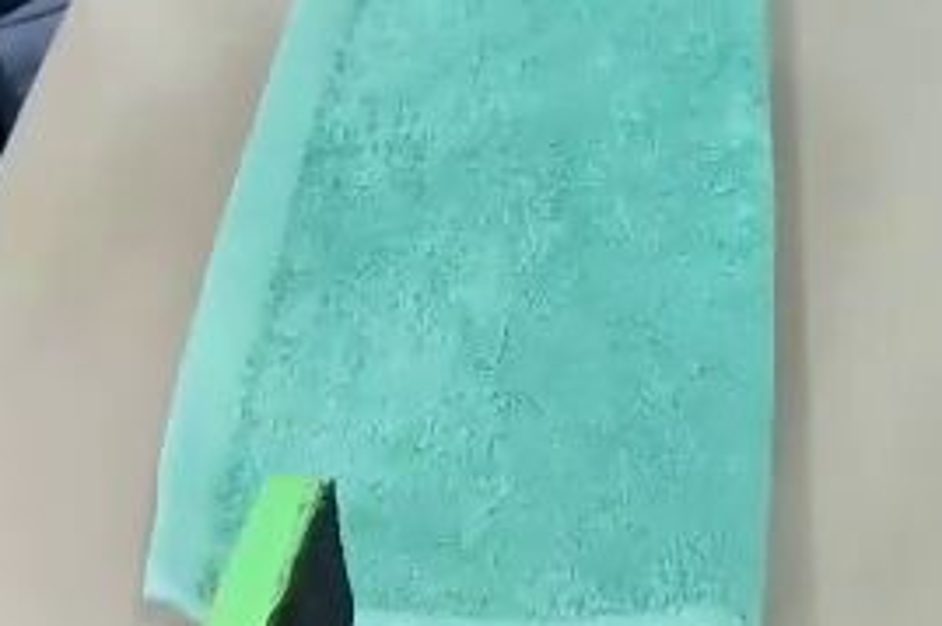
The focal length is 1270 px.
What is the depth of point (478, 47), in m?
0.471
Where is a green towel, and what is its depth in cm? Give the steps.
Pixel: (488, 306)
Endpoints: (220, 235), (773, 255)
Apparent size = √((773 − 220)² + (255 − 235)²) = 553 px
Real size ≈ 18.5 cm
Distance = focal length × real size ÷ apparent size = 1270 × 18.5 ÷ 553 = 42.5 cm
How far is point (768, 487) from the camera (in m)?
0.353
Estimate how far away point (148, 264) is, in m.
0.416
